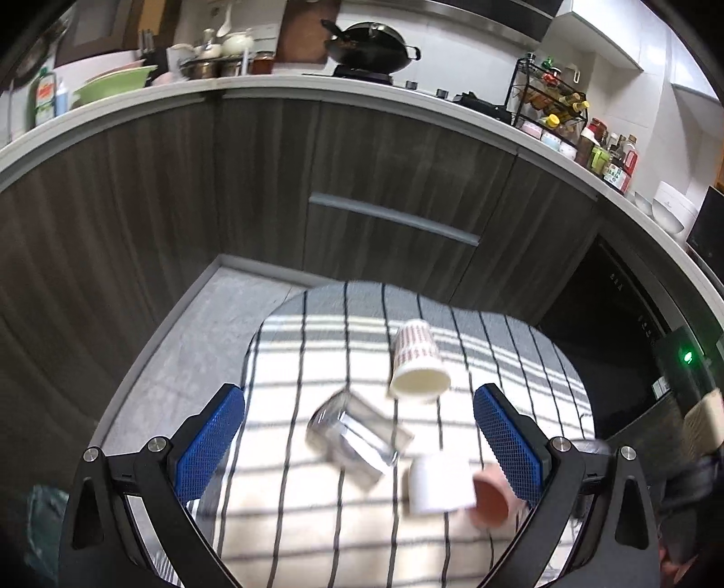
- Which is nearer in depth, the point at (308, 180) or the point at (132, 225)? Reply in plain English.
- Looks like the point at (132, 225).
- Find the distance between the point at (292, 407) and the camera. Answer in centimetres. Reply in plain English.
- Estimated at 31 cm.
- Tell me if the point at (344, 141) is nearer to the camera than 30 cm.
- no
